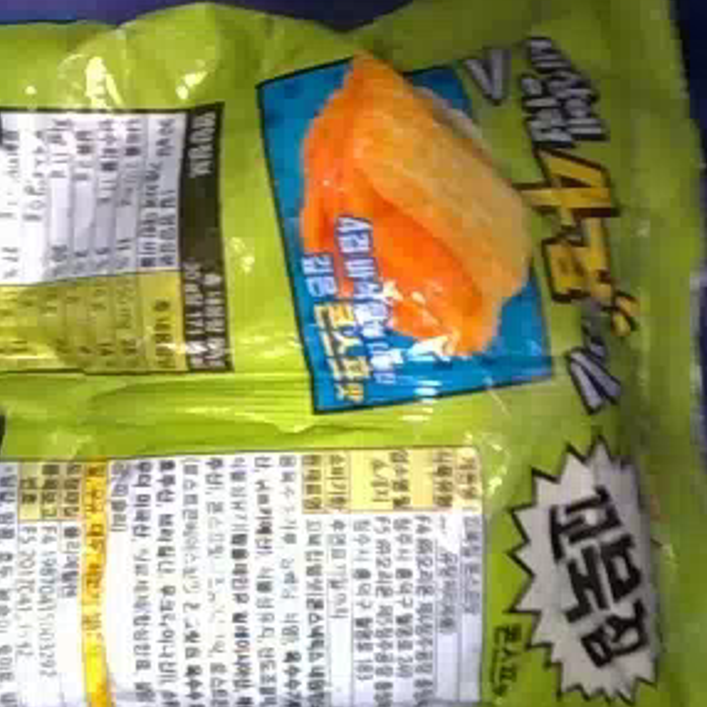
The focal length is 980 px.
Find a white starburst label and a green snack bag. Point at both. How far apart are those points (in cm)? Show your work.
White starburst label: pixel (584, 554), depth ≈ 19.5 cm
Green snack bag: pixel (320, 307), depth ≈ 18.4 cm
Gap in the image plane ≈ 7.3 cm
Depth gap = 19.5 - 18.4 = 1.1 cm
Distance = √(gap in the image plane² + depth gap²) = √(7.3² + 1.1²) = 7.4 cm
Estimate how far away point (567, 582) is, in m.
0.19
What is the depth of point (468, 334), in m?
0.19
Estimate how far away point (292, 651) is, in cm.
18.2
